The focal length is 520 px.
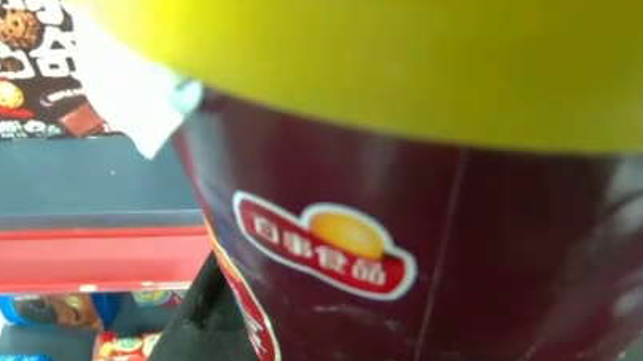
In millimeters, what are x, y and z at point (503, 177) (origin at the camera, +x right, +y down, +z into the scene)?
(13, 0, 38)

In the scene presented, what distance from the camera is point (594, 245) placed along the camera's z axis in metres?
0.042

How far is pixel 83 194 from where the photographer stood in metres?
0.330

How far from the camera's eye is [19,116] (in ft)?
1.137

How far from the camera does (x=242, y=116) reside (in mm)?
41

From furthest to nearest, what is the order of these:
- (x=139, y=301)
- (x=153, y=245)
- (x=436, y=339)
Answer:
(x=139, y=301) > (x=153, y=245) > (x=436, y=339)

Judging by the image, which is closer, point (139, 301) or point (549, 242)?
point (549, 242)

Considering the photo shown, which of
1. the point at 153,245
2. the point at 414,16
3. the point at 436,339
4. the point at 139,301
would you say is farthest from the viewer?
the point at 139,301

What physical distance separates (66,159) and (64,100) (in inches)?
1.48

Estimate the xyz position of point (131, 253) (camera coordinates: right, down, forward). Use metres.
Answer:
(-0.113, 0.044, 0.324)

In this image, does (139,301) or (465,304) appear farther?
(139,301)

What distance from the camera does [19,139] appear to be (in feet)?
1.180

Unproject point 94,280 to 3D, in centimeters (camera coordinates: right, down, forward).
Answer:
(-13.7, 6.1, 33.0)

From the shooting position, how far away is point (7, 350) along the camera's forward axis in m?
0.699

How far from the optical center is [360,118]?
3.7cm

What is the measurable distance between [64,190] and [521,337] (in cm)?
33.1

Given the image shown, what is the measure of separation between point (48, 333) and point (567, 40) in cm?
79.1

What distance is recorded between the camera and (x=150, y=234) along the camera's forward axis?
0.320 metres

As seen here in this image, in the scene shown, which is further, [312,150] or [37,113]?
[37,113]

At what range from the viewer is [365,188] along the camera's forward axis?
0.135 ft

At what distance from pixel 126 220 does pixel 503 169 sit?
12.25 inches
